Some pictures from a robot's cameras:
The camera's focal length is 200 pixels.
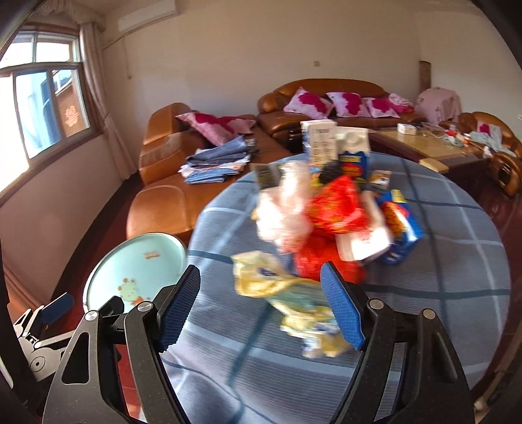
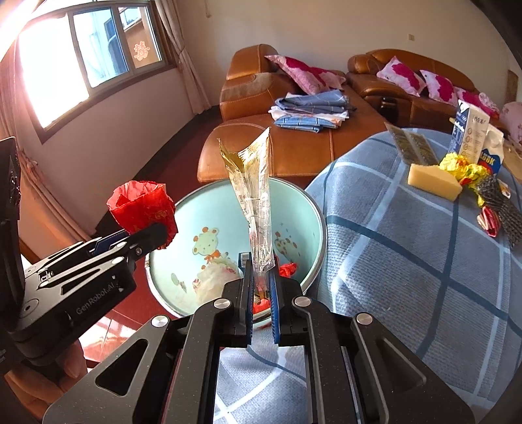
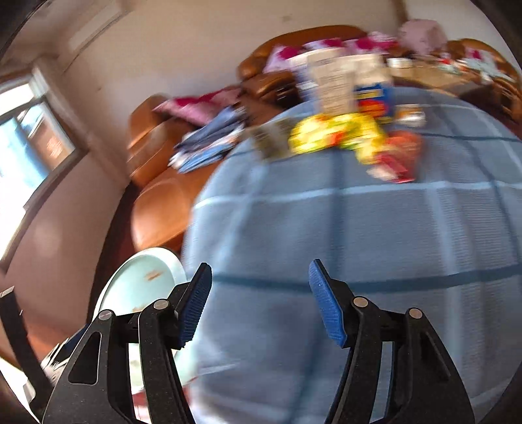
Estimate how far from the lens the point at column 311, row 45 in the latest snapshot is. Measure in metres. 1.645 metres
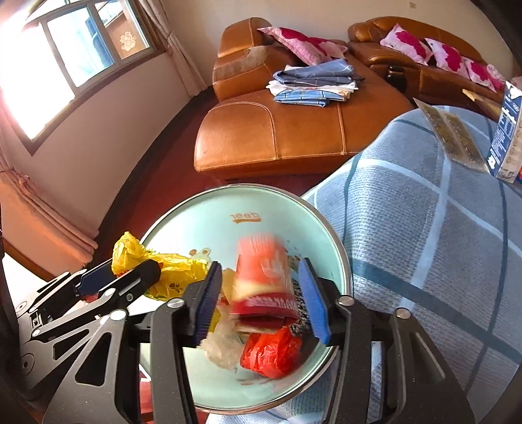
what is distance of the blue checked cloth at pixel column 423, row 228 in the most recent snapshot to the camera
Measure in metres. 0.116 metres
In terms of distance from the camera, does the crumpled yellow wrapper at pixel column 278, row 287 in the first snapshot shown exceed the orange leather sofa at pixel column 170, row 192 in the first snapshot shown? no
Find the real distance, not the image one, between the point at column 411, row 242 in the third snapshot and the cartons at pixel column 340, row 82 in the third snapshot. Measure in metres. 0.204 metres
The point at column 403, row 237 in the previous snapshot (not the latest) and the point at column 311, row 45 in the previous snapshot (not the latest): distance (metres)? 2.516 metres
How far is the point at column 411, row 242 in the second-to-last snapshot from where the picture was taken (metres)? 0.132 metres
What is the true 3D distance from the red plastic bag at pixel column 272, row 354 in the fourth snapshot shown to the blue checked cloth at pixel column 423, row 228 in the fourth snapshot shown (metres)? 0.167 metres
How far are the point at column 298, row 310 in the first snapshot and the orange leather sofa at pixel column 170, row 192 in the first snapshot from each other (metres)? 0.979 metres
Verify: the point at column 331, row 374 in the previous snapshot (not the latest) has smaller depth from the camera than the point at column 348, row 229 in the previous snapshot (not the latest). yes
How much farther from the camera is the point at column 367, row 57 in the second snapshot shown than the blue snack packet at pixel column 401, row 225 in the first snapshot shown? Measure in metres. 1.278 metres
